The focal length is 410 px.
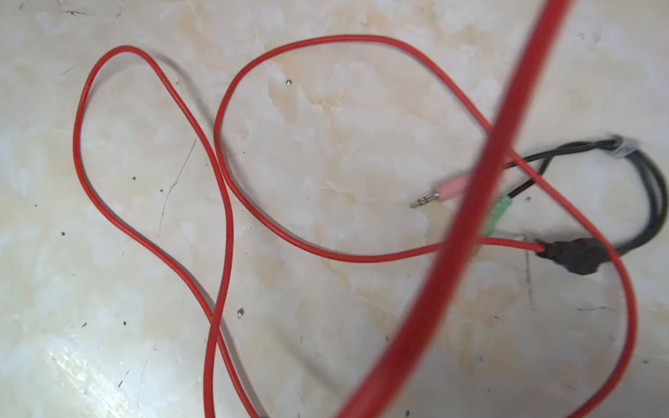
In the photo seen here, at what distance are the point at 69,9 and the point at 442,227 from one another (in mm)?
256

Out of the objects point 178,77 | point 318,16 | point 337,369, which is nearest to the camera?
point 337,369

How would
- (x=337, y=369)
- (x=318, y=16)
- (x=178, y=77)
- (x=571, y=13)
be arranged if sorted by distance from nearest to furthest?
(x=337, y=369) < (x=178, y=77) < (x=318, y=16) < (x=571, y=13)

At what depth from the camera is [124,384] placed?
18.4cm

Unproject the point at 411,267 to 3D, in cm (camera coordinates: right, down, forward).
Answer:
(3.6, 2.7, 22.0)

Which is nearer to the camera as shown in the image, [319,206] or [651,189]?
[319,206]

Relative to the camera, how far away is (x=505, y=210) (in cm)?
23.5

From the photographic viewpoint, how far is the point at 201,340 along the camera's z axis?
0.195 m

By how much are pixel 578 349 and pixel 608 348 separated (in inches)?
0.52

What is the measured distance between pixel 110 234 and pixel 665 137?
29.7cm

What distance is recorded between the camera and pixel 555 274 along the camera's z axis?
0.752 ft

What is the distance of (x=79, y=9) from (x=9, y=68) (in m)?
0.056

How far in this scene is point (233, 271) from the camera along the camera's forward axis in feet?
0.676

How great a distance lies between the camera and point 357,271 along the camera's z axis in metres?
0.215

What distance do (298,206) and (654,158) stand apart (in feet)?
0.606

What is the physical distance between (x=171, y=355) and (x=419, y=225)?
0.141 m

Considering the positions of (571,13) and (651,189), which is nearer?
(651,189)

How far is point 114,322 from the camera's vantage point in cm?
19.1

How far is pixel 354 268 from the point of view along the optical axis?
21.6 cm

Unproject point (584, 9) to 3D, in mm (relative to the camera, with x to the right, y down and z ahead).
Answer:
(138, -107, 273)

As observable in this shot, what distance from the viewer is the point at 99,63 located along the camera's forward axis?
0.224 m

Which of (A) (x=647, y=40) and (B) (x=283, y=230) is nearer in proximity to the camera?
(B) (x=283, y=230)

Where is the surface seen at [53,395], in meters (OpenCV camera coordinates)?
(-0.140, 0.088, 0.178)
